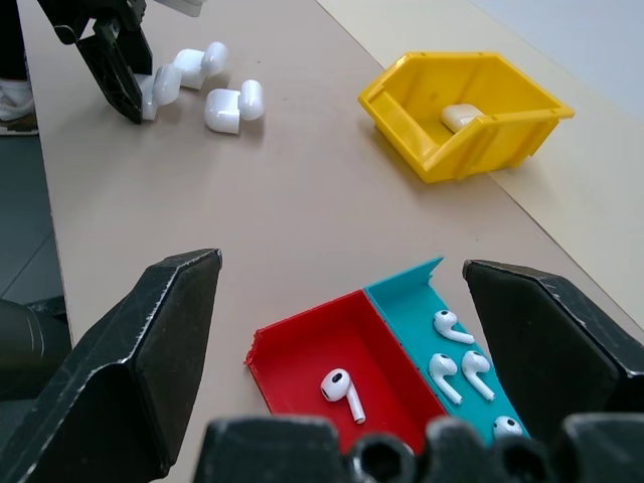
[request] What depth would a depth sensor at the camera report for the surface at (x=239, y=268), in centimeters?
[reply] approximately 26.7 centimeters
[request] Is it the case that the surface at (x=246, y=372) lies farther from the camera than the surface at (x=113, y=68)? (yes/no)
[reply] no
[request] Please tell me the depth of the surface at (x=267, y=389) as seen from the camera. Give it in centimeters.
[reply] approximately 21.8 centimeters
[request] How far from the surface at (x=156, y=194) is the surface at (x=113, y=68), in centimeters?
[reply] approximately 10.0 centimeters
